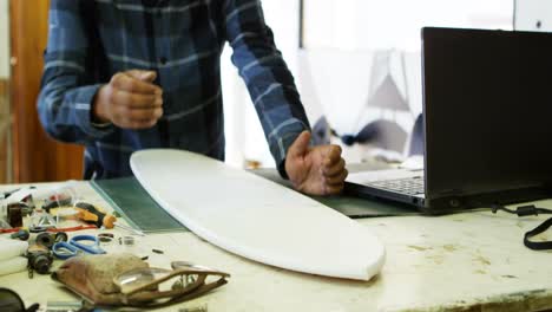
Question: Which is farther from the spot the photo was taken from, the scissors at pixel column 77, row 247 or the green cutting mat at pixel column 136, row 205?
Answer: green cutting mat

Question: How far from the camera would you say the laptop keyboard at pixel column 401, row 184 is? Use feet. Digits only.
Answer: 5.5

